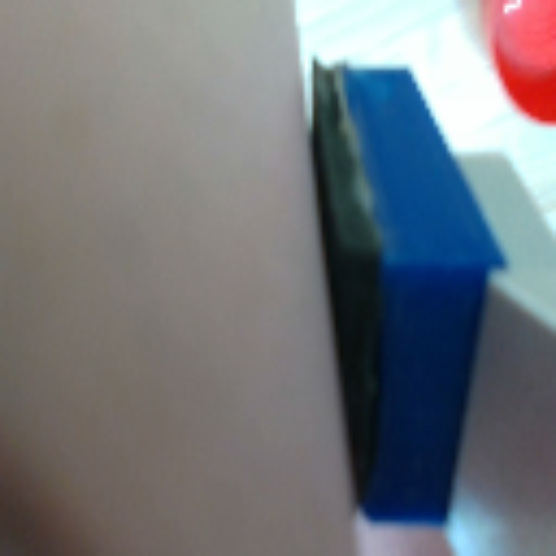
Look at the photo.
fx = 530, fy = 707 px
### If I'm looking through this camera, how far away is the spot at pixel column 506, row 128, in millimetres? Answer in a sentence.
From the lens, the spot at pixel column 506, row 128 is about 428 mm away.

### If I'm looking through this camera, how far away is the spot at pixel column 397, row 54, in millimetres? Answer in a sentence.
From the lens, the spot at pixel column 397, row 54 is about 408 mm away.

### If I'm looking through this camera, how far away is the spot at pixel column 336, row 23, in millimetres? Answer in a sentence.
From the lens, the spot at pixel column 336, row 23 is about 399 mm away.

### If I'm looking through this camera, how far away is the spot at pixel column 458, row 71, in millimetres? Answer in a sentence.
From the lens, the spot at pixel column 458, row 71 is about 413 mm away.

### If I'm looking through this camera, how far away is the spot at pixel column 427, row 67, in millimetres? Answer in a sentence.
From the lens, the spot at pixel column 427, row 67 is about 411 mm away.

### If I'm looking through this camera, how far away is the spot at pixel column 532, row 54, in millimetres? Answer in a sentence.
From the lens, the spot at pixel column 532, row 54 is about 408 mm away.

